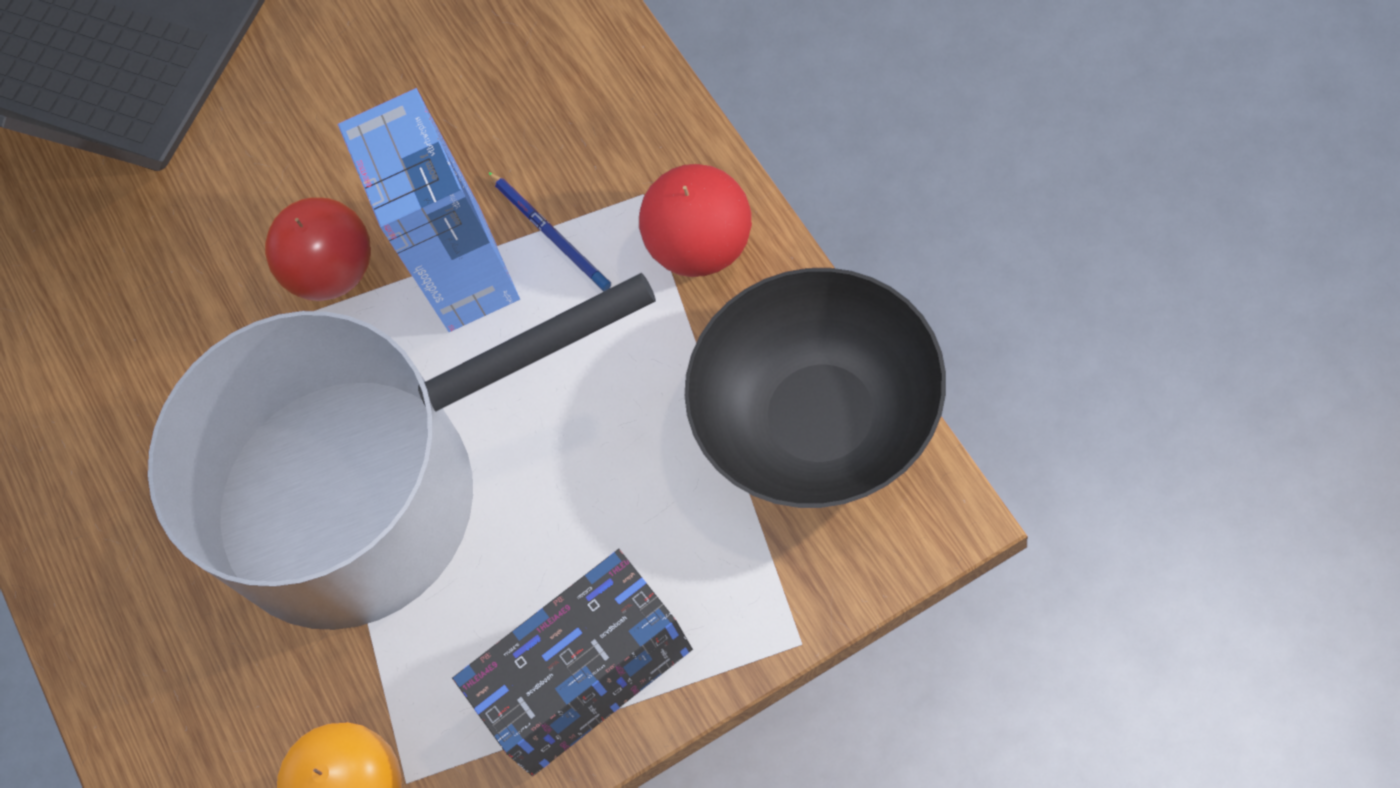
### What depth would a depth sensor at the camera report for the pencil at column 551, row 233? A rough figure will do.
1.4 metres

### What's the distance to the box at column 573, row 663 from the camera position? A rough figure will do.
1.2 metres

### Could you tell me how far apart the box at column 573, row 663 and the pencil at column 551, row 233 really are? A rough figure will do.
0.4 metres

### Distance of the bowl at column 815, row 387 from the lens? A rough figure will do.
1.3 metres

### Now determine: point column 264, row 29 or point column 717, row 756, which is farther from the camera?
Point column 717, row 756

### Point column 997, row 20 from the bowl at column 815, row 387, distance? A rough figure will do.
1.2 metres

